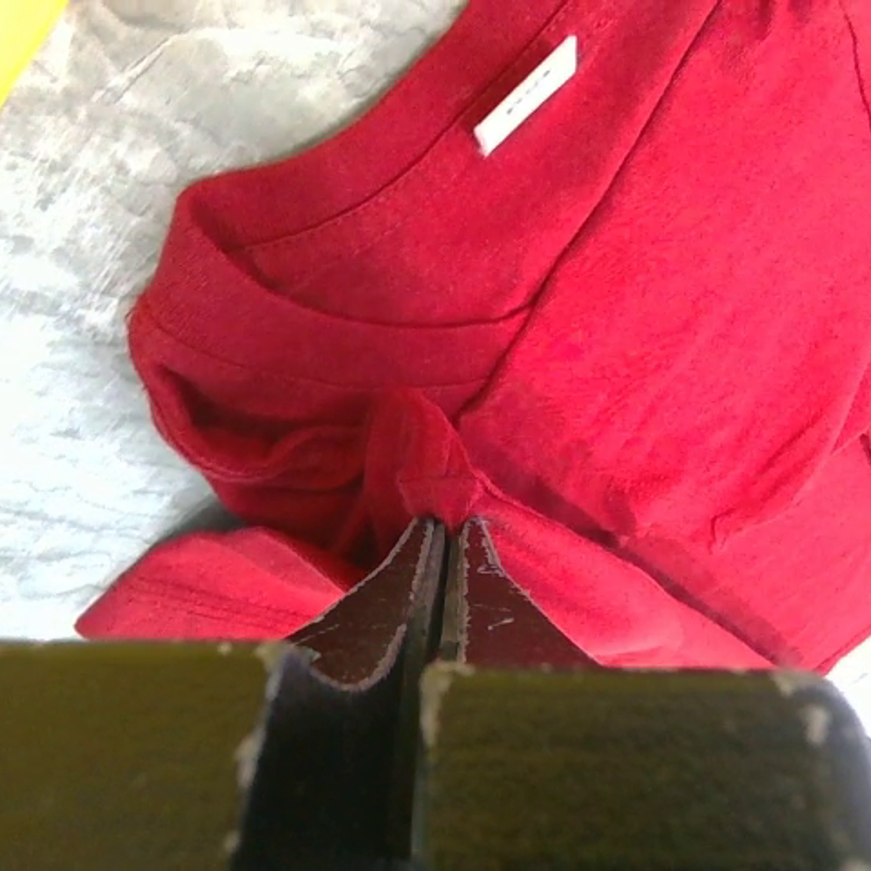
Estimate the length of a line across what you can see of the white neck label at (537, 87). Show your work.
True size ~ 2.7 cm
Opposite edges: (479, 144), (576, 50)
Size in pixels = sqrt((576 - 479)**2 + (144 - 50)**2) = 135 px
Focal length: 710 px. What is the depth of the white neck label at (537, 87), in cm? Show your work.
Depth = focal length * true size / size in pixels = 710 * 2.7 / 135 = 14.2 cm
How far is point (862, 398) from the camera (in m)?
0.300
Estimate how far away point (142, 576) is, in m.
0.195
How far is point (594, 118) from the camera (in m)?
0.168
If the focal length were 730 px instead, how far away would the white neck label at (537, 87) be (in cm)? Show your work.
Depth = focal length * true size / size in pixels = 730 * 2.7 / 135 = 14.6 cm
